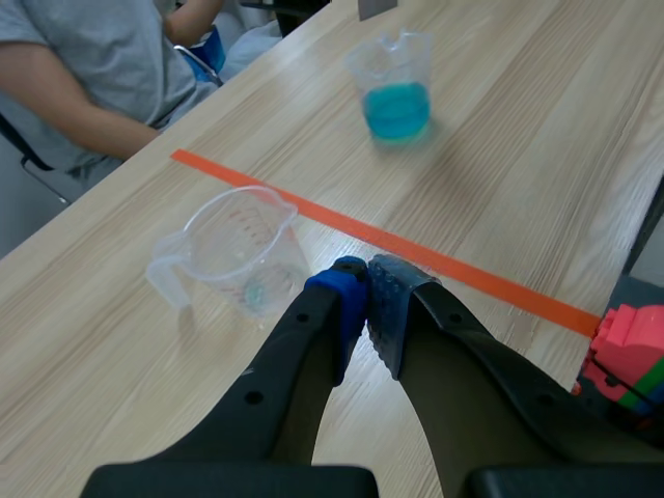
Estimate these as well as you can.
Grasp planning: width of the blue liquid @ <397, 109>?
The blue liquid @ <397, 109>: about 7.2 centimeters.
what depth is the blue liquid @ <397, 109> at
The camera is 44.2 centimeters from the blue liquid @ <397, 109>.
